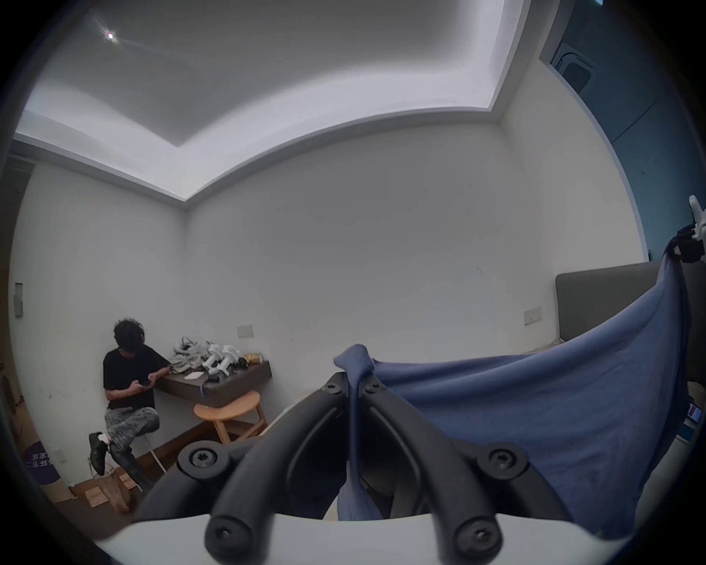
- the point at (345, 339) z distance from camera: 1.4 m
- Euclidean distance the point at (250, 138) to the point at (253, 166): 0.3 m
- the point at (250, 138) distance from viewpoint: 1.5 m
